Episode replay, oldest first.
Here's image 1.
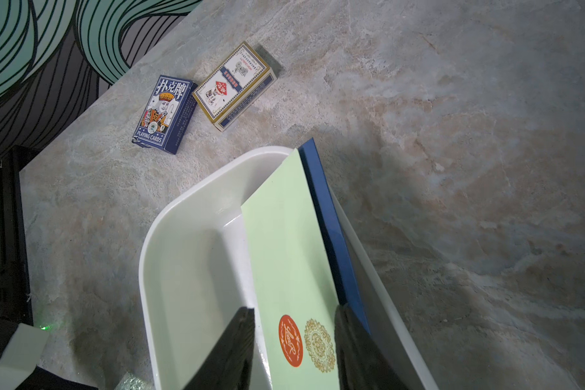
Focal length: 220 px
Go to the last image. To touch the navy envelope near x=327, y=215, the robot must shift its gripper 1.9 cm right, 2.6 cm up and 3.7 cm forward.
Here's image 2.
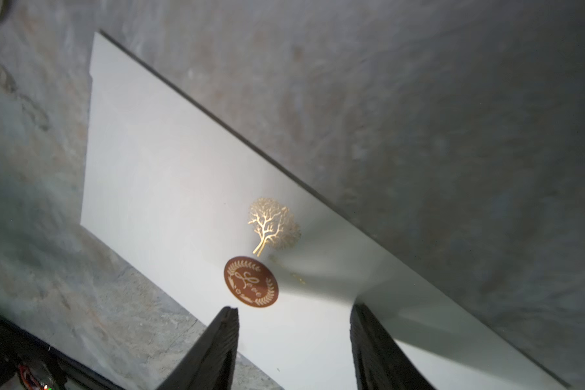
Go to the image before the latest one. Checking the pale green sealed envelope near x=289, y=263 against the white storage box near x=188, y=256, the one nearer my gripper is the pale green sealed envelope.
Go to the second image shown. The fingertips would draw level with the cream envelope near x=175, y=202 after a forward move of 3.1 cm.
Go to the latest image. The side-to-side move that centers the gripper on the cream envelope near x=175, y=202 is 5.8 cm left.
